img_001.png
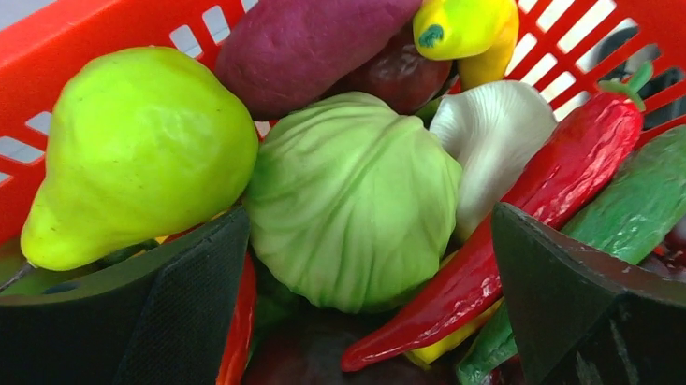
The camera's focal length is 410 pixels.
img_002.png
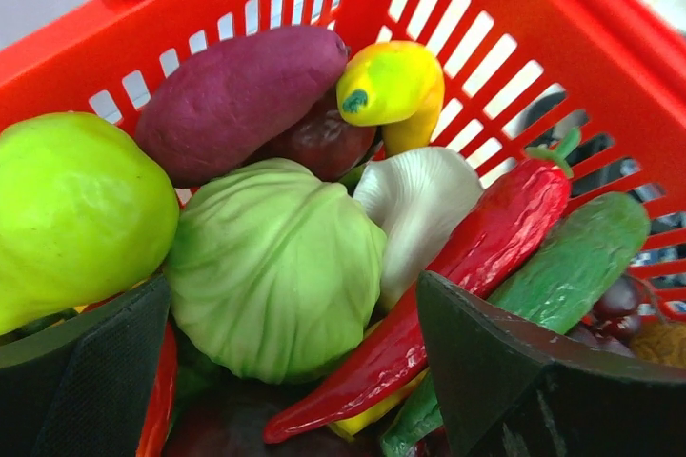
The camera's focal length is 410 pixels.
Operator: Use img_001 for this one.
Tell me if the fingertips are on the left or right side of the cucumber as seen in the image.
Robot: left
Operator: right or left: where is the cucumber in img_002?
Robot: right
